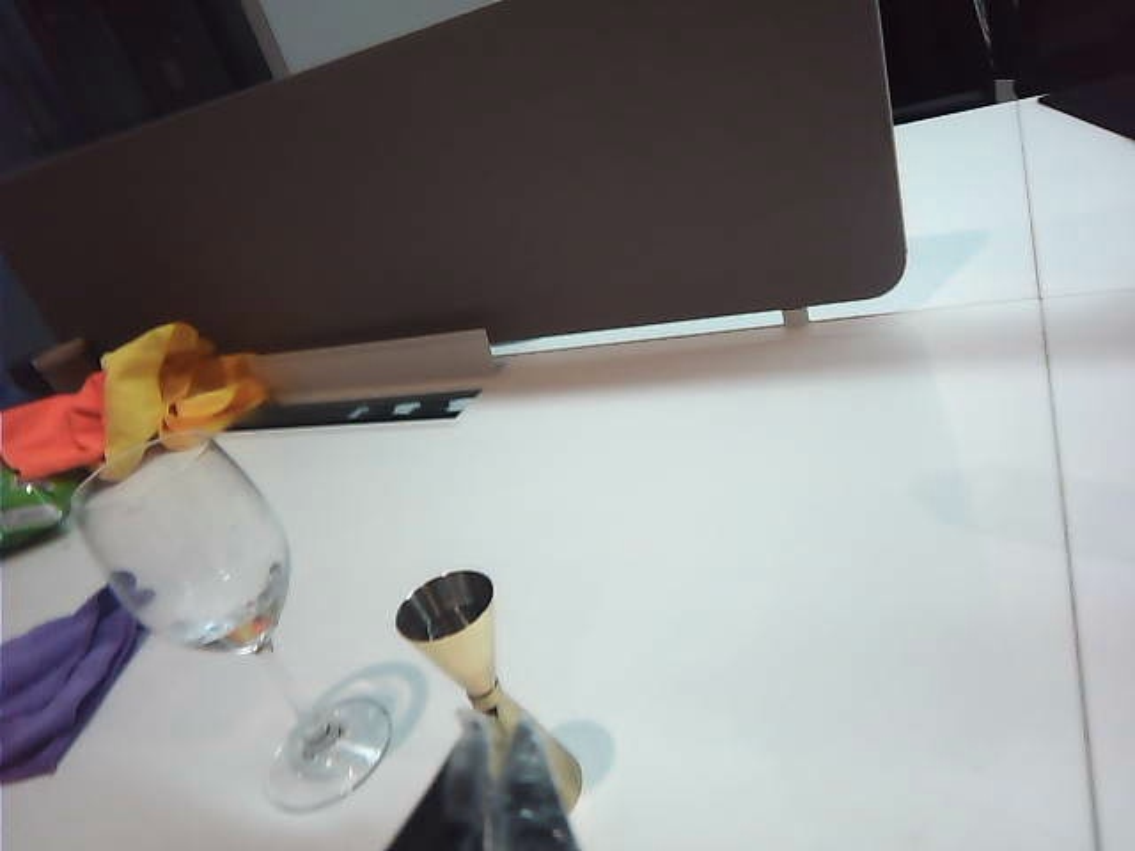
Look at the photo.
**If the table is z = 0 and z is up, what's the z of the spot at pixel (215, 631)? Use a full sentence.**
Relative to the table, the height of the spot at pixel (215, 631) is 121 millimeters.

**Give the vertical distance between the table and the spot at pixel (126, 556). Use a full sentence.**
Measured up from the table, the spot at pixel (126, 556) is at 174 millimeters.

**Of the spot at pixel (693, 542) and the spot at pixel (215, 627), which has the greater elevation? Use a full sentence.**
The one that's higher is the spot at pixel (215, 627).

